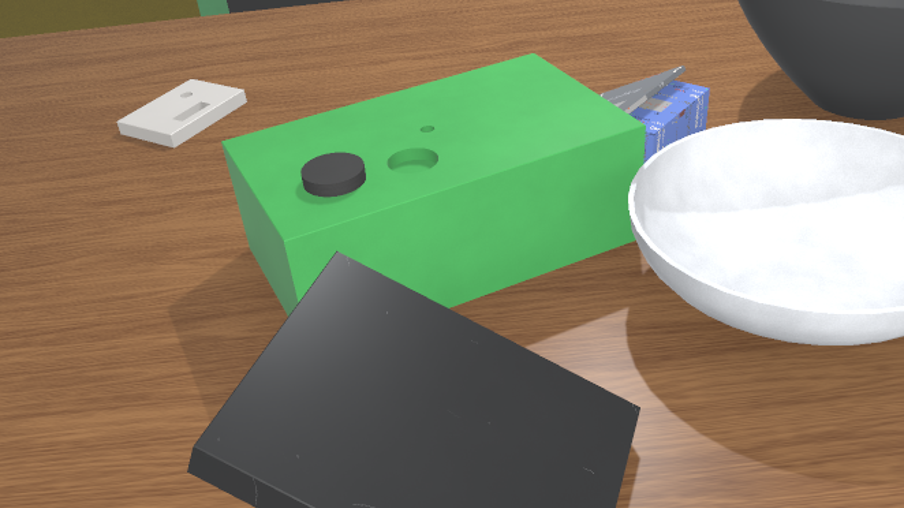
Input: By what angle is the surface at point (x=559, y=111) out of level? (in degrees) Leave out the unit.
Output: 0
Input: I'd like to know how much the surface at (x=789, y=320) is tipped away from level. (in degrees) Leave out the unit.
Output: 78
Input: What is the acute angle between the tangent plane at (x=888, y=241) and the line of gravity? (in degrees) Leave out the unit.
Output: 61
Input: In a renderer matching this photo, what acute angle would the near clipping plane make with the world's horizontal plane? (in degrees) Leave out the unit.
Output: 55
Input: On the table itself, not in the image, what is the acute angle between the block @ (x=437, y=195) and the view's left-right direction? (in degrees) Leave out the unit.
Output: 26
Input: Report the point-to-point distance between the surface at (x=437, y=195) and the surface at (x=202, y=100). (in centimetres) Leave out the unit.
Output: 35.2
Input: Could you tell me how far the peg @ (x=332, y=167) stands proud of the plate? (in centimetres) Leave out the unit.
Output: 0.8
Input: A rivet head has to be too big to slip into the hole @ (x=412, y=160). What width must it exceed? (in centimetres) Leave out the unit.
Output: 2.8
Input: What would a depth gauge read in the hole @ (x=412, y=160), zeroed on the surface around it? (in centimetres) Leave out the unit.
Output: 0.7
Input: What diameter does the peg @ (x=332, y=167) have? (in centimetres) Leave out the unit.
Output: 3.4
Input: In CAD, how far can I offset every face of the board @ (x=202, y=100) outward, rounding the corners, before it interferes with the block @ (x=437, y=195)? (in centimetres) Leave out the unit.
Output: 17.1
